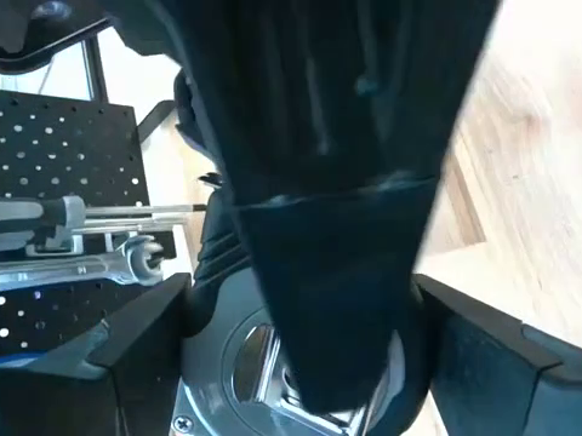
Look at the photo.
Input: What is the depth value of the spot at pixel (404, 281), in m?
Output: Close to 0.056m.
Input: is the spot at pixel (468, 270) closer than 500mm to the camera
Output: Yes.
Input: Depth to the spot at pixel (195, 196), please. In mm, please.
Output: 378mm, roughly.
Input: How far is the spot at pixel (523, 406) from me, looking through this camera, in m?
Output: 0.065m or so.
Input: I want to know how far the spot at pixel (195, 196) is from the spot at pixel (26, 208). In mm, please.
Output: Somewhere around 165mm.
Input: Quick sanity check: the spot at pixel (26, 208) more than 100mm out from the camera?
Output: Yes.
